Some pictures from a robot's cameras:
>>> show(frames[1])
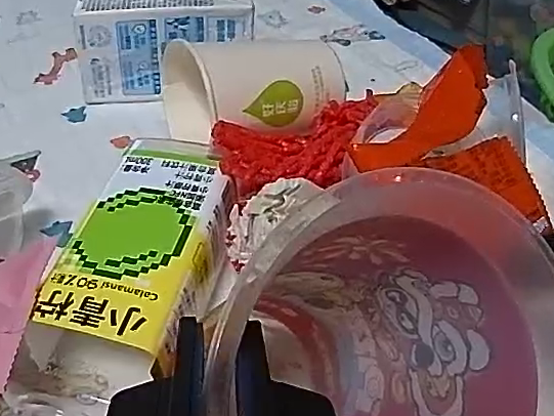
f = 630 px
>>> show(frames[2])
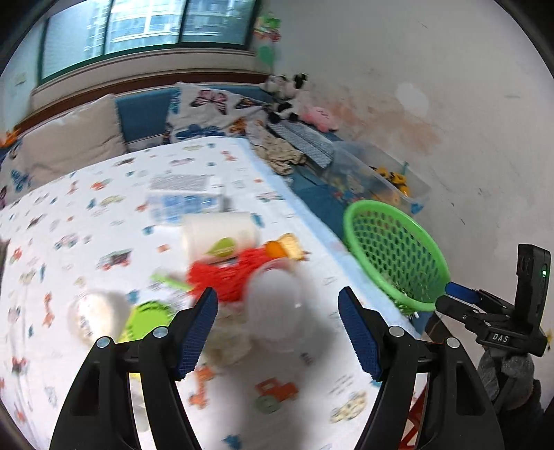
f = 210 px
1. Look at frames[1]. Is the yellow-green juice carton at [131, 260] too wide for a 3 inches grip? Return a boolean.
false
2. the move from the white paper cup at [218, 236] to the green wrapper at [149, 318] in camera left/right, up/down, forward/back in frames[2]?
left by 2.0 inches, down by 2.8 inches and back by 2.8 inches
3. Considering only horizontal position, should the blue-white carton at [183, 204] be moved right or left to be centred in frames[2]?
right
